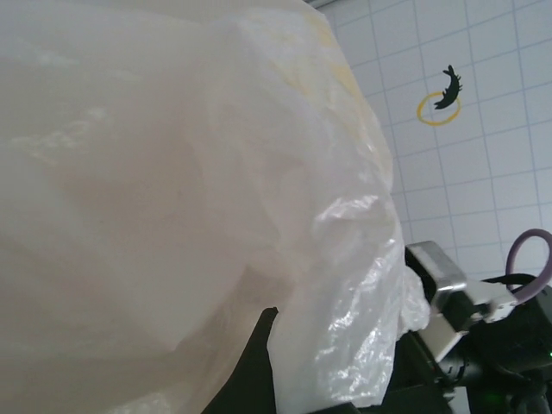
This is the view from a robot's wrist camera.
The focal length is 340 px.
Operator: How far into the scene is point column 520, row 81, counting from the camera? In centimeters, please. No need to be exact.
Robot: 62 cm
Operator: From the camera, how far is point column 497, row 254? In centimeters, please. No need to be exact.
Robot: 68 cm
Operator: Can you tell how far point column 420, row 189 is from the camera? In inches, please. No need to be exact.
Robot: 28 in
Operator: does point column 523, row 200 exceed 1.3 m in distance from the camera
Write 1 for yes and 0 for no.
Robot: 0
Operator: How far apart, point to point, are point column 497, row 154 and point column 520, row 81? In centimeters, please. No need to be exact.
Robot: 14 cm
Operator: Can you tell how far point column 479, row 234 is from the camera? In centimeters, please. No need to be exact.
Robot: 69 cm
